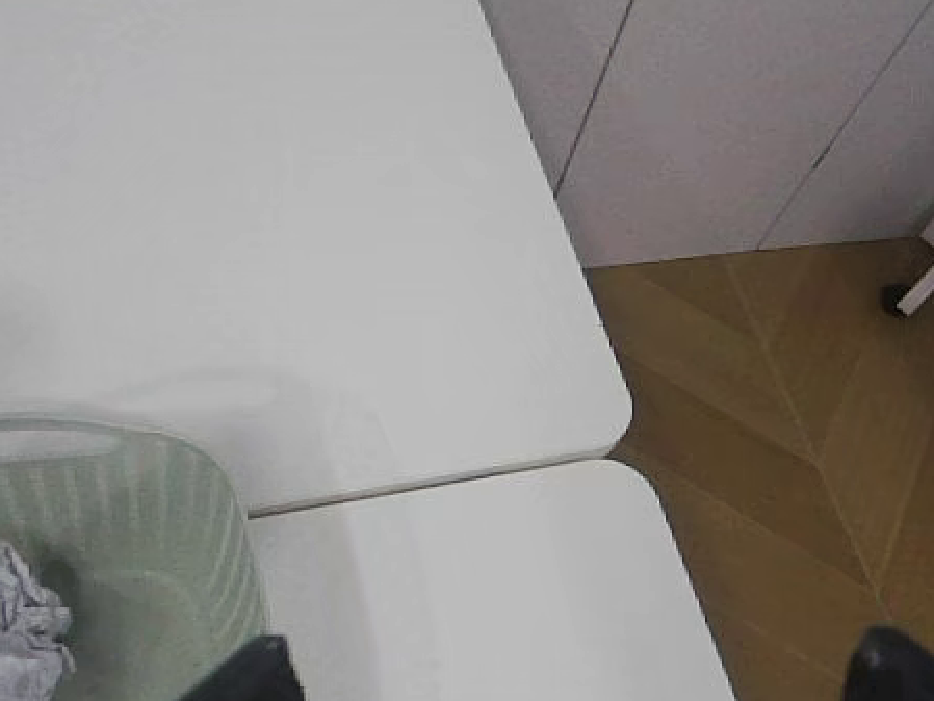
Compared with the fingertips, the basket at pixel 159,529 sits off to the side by 6.3 inches left.
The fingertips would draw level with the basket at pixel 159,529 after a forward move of 10.5 inches.
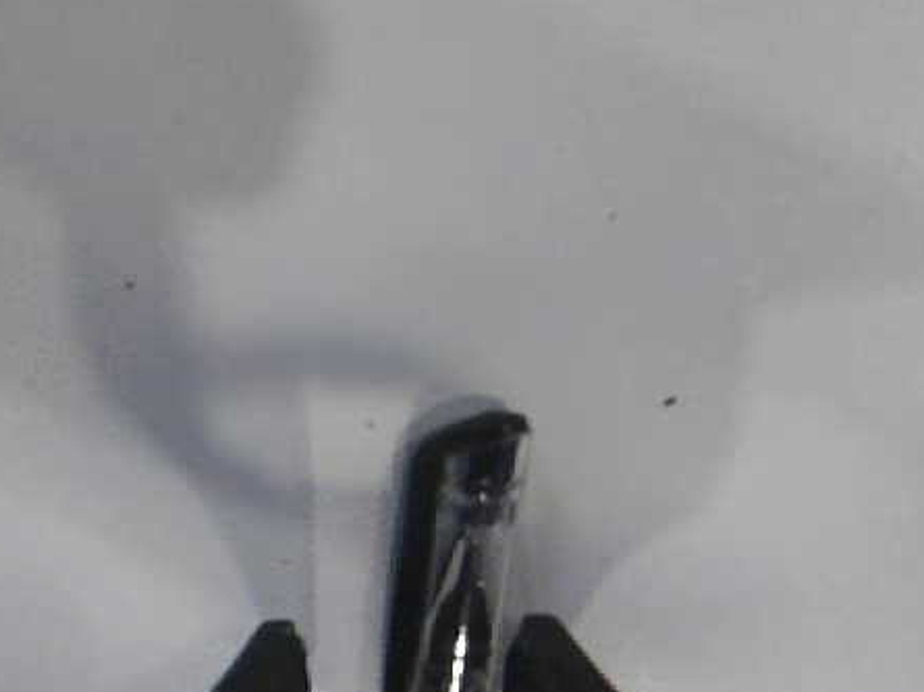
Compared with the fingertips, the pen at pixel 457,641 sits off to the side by 0.3 inches right.
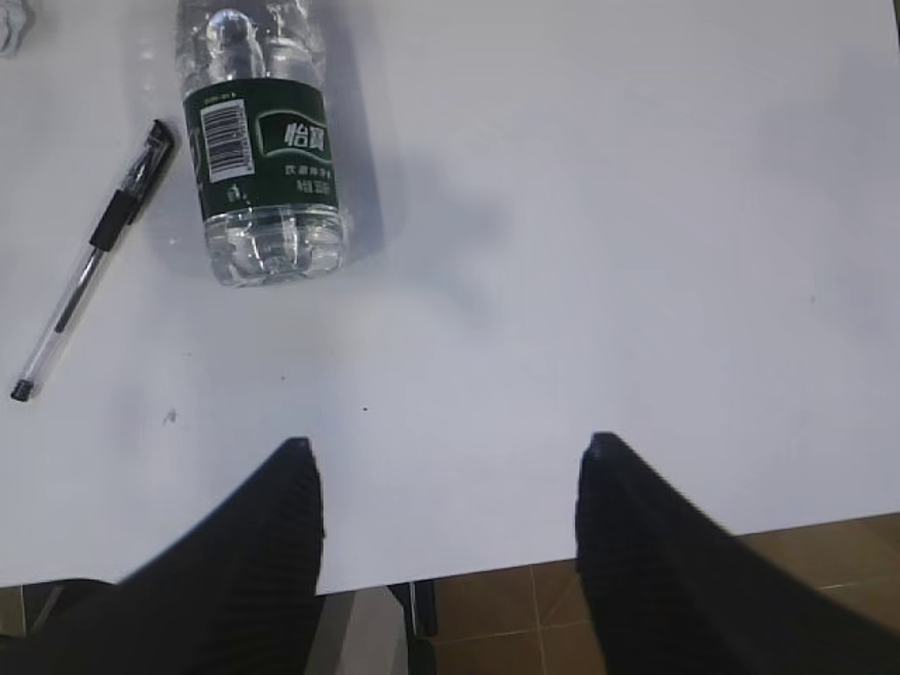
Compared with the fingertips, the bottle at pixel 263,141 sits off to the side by 2.8 inches left.
